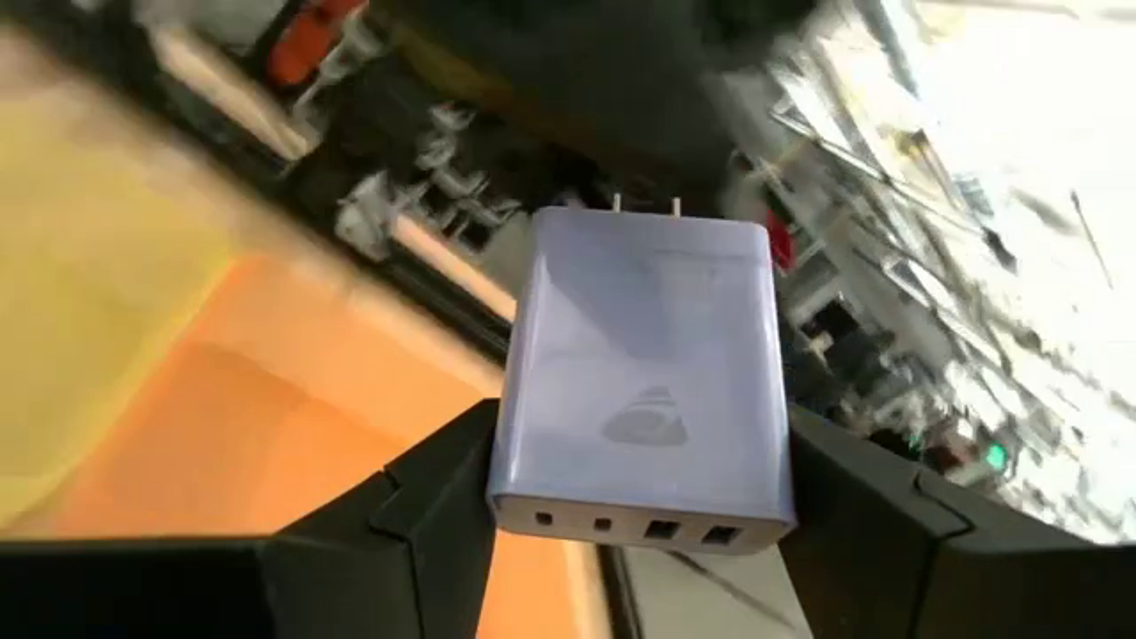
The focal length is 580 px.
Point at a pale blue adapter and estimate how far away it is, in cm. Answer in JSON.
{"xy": [643, 377], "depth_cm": 9.4}
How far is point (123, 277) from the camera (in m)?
0.330
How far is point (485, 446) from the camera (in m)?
0.086
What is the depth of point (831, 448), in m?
0.081
